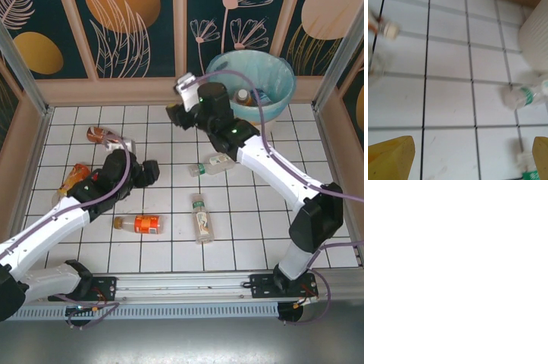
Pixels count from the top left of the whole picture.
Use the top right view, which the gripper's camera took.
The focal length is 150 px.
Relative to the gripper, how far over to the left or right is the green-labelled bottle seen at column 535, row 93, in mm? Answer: right 133 mm
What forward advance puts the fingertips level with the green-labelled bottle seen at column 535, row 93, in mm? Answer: 219 mm
